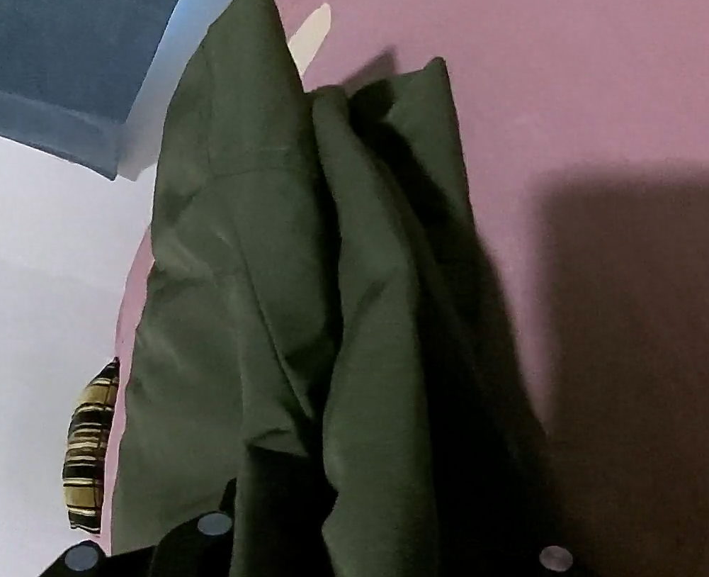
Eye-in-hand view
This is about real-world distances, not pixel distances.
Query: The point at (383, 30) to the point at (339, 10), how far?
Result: Around 0.076 m.
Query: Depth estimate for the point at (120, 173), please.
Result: I'd estimate 0.914 m.
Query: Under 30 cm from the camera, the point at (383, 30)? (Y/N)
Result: Y
